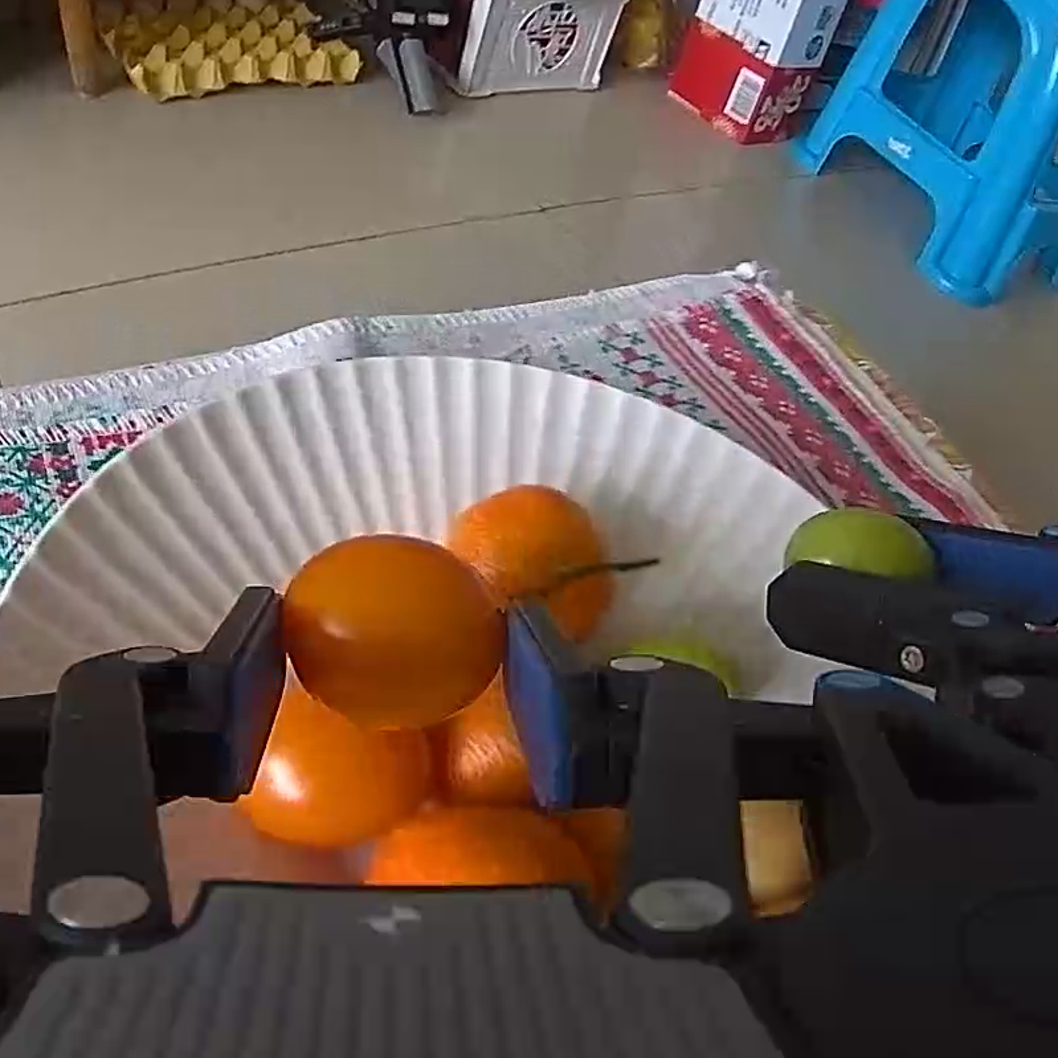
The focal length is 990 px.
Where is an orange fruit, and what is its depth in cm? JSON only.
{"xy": [388, 626], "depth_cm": 14.2}
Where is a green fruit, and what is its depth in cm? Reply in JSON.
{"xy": [873, 543], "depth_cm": 18.3}
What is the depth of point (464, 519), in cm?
20.9
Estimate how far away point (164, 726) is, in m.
0.100
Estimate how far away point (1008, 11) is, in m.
1.173
